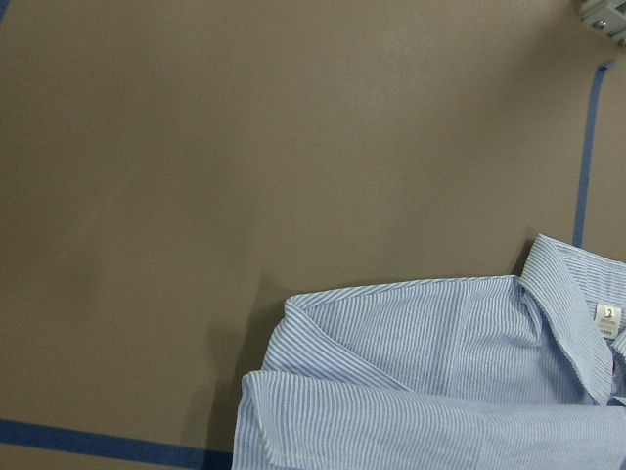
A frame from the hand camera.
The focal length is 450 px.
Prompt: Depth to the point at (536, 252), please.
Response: roughly 316mm

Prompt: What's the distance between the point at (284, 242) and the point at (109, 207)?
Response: roughly 92mm

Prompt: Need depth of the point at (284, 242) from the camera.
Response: roughly 258mm

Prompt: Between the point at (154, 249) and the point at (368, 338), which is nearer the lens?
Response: the point at (154, 249)

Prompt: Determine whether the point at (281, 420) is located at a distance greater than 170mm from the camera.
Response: yes

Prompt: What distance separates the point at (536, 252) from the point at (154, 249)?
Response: roughly 251mm

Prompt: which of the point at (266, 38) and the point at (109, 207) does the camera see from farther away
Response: the point at (266, 38)

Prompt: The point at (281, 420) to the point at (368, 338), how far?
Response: roughly 72mm

